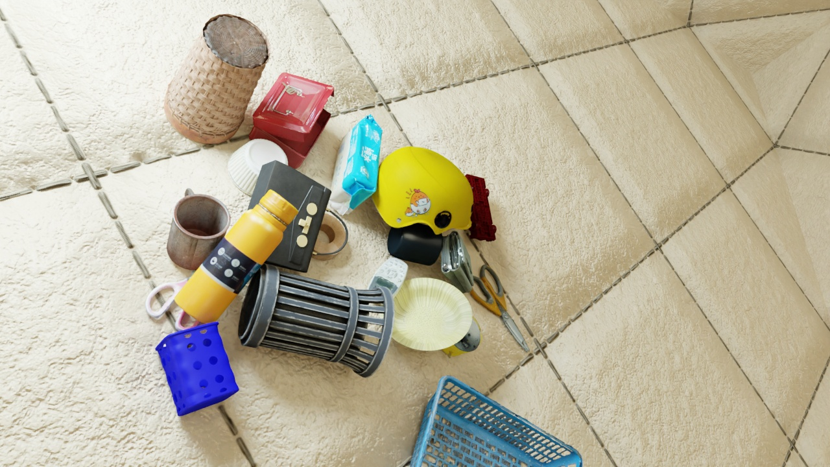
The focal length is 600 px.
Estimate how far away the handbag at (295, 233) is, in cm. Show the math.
Edge pixels: (296, 170), (268, 263)
Actual span across the view ≈ 18.4 cm
Apparent span = sqrt((296 - 268)^2 + (263 - 170)^2) = 97 px
Distance = focal length * actual span / apparent span = 600 * 18.4 / 97 = 113.8 cm
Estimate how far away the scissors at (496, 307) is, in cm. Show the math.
Edge pixels: (485, 264), (525, 351)
Actual span across the view ≈ 22.2 cm
Apparent span = sqrt((525 - 485)^2 + (351 - 264)^2) = 96 px
Distance = focal length * actual span / apparent span = 600 * 22.2 / 96 = 138.8 cm
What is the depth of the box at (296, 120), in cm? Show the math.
Edge pixels: (333, 88), (288, 161)
Actual span across the view ≈ 18.1 cm
Apparent span = sqrt((333 - 288)^2 + (161 - 88)^2) = 86 px
Distance = focal length * actual span / apparent span = 600 * 18.1 / 86 = 126.3 cm
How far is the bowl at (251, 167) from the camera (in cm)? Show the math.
Edge pixels: (234, 184), (279, 146)
Actual span across the view ≈ 11.6 cm
Apparent span = sqrt((279 - 234)^2 + (184 - 146)^2) = 59 px
Distance = focal length * actual span / apparent span = 600 * 11.6 / 59 = 118.0 cm
